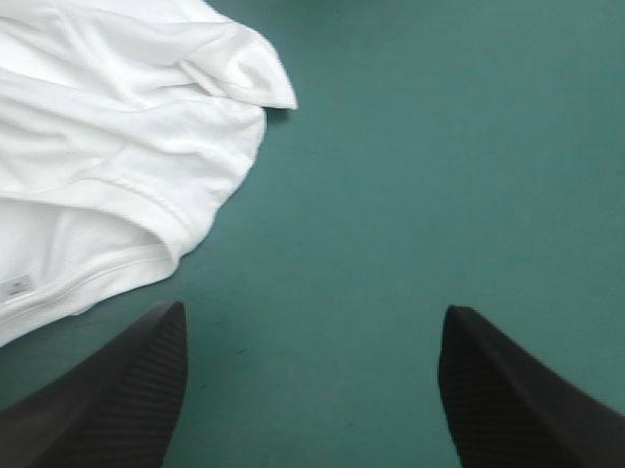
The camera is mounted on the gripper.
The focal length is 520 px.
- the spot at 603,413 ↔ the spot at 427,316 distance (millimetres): 316
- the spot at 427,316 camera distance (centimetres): 39.1
